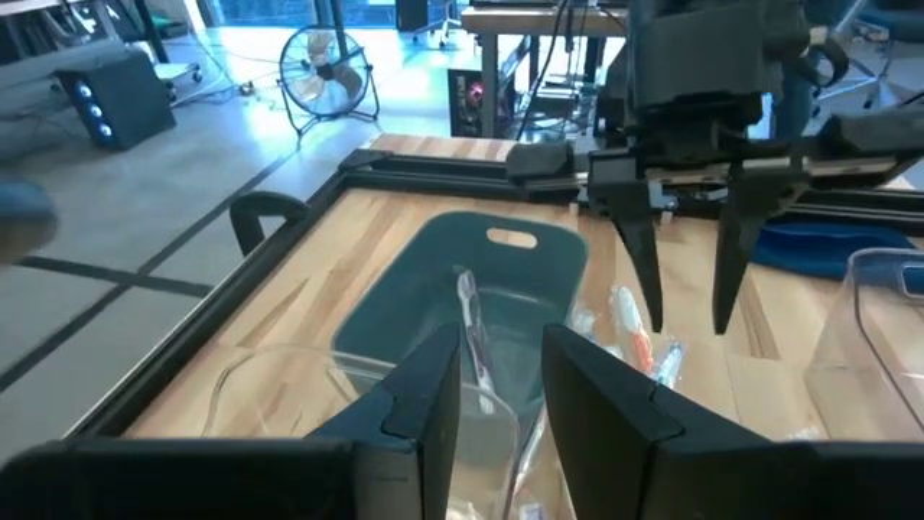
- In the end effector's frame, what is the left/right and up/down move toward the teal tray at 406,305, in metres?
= left by 0.060, down by 0.111
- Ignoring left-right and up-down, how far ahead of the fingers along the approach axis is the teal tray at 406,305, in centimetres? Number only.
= 26.1
